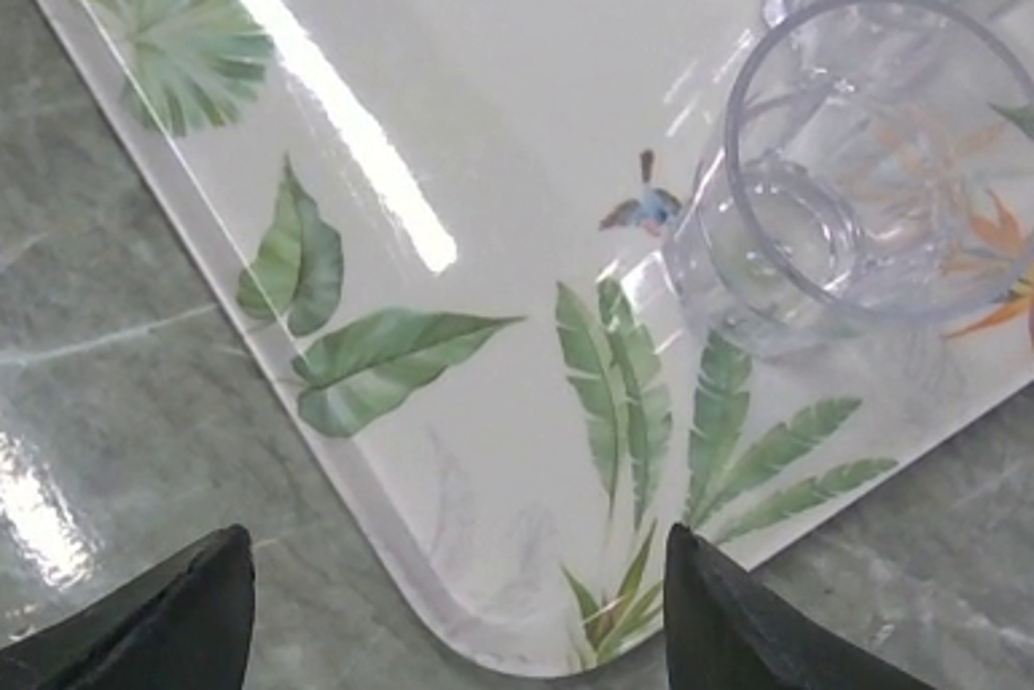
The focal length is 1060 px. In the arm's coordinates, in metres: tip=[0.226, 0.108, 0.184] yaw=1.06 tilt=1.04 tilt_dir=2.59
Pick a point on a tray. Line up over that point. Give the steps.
Tray: at (412, 76)
Spot straight below the gripper: (440, 579)
Offset right in the image ≈ -0.010 m
Offset up in the image ≈ 0.159 m
Image right, in the arm's axes = (cos(yaw), sin(yaw)) = (cos(1.06), sin(1.06)) = (0.489, 0.872)
Image up, in the arm's axes = (-sin(yaw), cos(yaw)) = (-0.872, 0.489)
Move = offset right · image right + offset up · image up = -0.010 · (0.489, 0.872) + 0.159 · (-0.872, 0.489) = (-0.144, 0.069) m
Goal = tip + move = (0.226, 0.108) + (-0.144, 0.069) = (0.082, 0.177) m
Length of the move = √((-0.144)² + 0.069²) = 0.160 m
Lined up already (within 0.02 m)? 0.160 ≥ 0.02, so no
